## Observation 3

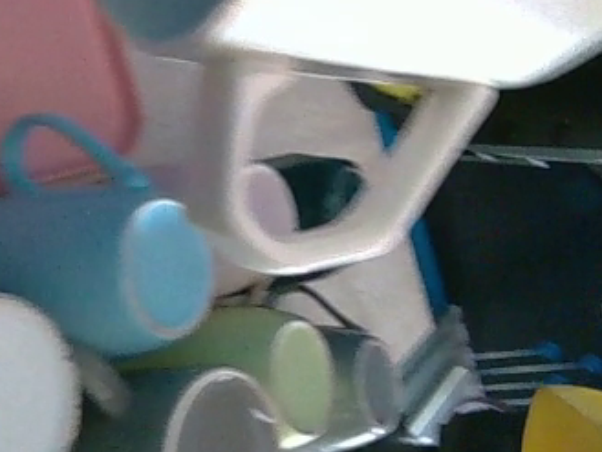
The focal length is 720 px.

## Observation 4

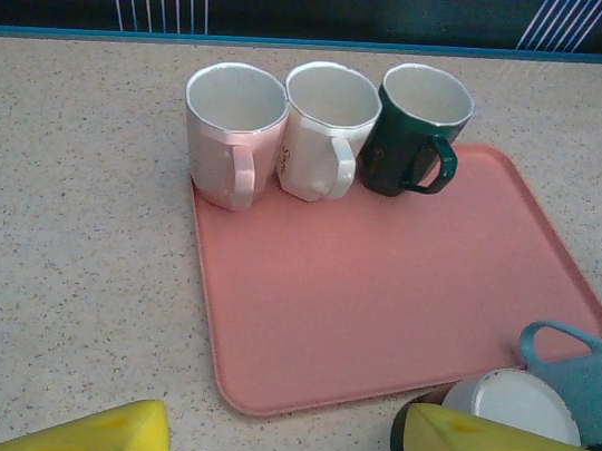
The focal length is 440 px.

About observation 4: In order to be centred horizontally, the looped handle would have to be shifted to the left.
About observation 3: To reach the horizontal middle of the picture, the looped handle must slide right.
